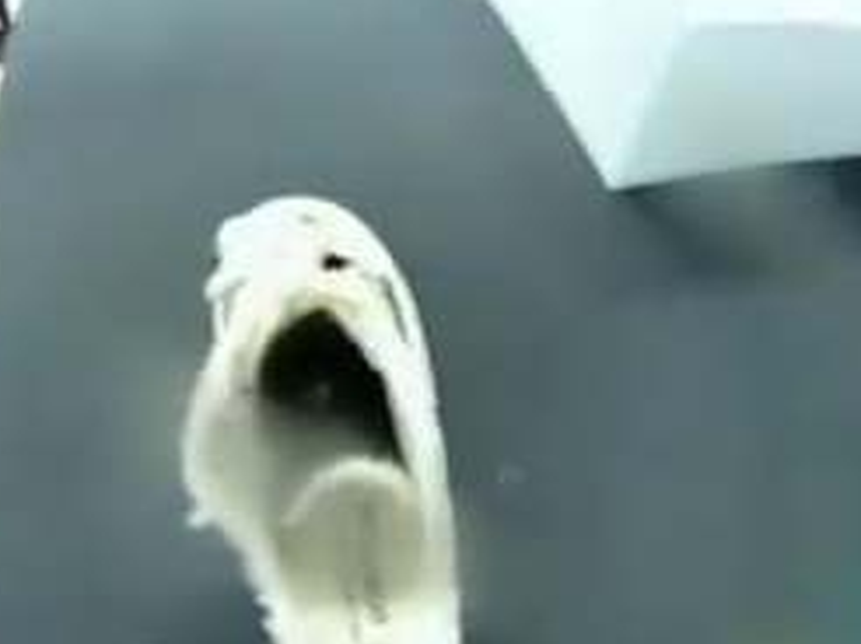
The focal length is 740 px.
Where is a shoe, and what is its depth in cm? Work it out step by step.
Pixel: (313, 428)
Opposite edges: (190, 495), (447, 464)
Apparent size = sqrt((447 - 190)**2 + (495 - 464)**2) = 259 px
True size ~ 9.6 cm
Distance = focal length * true size / apparent size = 740 * 9.6 / 259 = 27.4 cm
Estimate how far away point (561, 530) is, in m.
0.35
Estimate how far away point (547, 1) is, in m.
0.43
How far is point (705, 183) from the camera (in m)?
0.46
